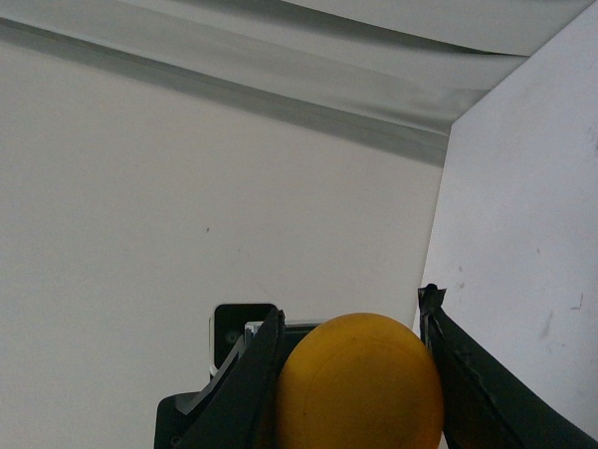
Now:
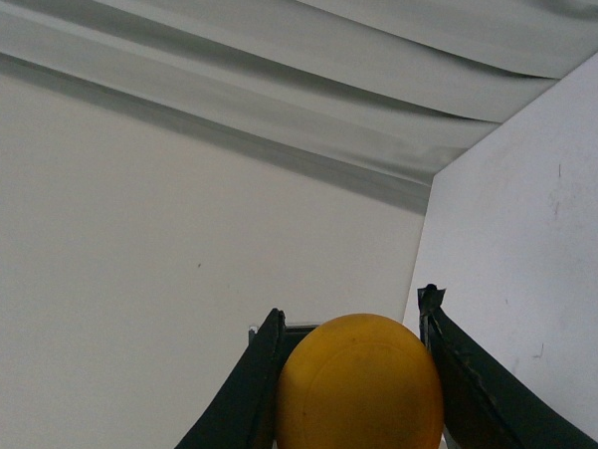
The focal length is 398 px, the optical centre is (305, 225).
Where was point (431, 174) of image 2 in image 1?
[449, 122]
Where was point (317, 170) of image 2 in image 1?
[326, 124]
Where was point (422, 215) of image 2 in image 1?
[440, 167]
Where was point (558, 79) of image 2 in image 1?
out of view
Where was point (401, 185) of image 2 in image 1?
[416, 136]
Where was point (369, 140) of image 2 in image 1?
[381, 87]
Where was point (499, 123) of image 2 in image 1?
[527, 57]
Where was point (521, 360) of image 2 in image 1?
[557, 313]
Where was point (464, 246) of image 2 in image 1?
[487, 195]
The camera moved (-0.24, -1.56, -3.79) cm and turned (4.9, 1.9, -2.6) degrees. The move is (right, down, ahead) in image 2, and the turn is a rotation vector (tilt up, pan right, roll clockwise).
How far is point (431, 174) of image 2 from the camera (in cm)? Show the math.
Match in image 1: (449, 122)
Lens distortion: small
With the camera's turn undone = (449, 122) rotated by (-4.9, -1.9, 2.6) degrees = (436, 165)
Shift in y = 165 - 174 = -9 px, too small to triangulate
Depth ≈ 85.5 cm
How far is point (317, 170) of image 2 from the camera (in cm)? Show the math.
Match in image 1: (326, 124)
Lens distortion: small
With the camera's turn undone = (326, 124) rotated by (-4.9, -1.9, 2.6) degrees = (316, 160)
Shift in y = 160 - 170 = -10 px
Pixels from centre = 160 - 225 = -65 px
Depth = (focal length * move down - pixels from centre * move ahead) / shift = (398 * (-1.56) - (-65) * (-3.79)) / (-10) = (-620.88 - 246.35) / (-10) = -867.23 / (-10) = 86.7 cm
